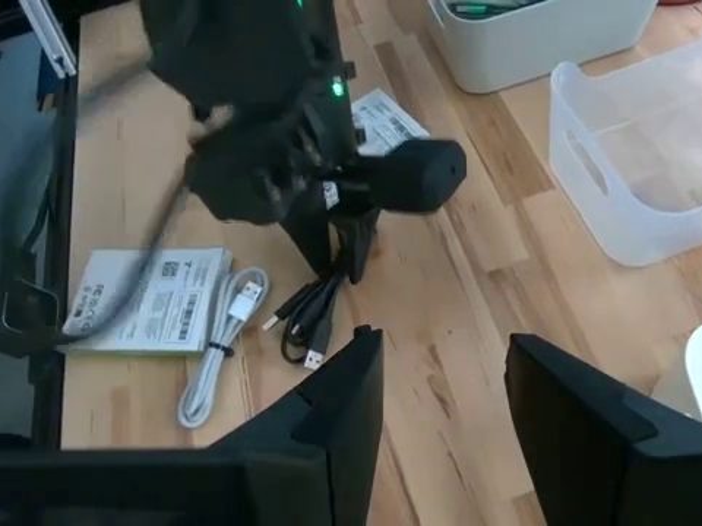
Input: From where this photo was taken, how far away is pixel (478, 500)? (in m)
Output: 0.273 m
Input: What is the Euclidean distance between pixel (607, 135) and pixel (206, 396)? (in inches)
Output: 14.6 in
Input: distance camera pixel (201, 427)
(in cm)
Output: 33.4 cm
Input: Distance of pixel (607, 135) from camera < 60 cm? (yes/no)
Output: Yes
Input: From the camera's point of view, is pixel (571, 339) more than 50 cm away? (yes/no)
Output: No
